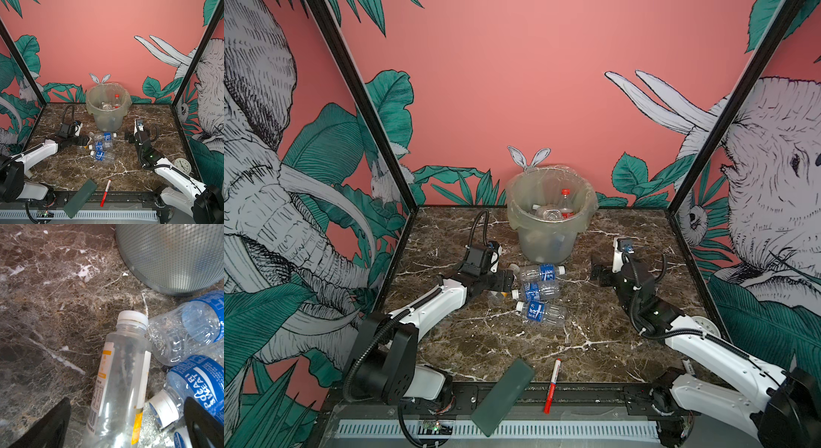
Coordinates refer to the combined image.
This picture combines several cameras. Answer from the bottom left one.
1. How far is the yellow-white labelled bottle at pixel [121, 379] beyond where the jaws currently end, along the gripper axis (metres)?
approximately 0.032 metres
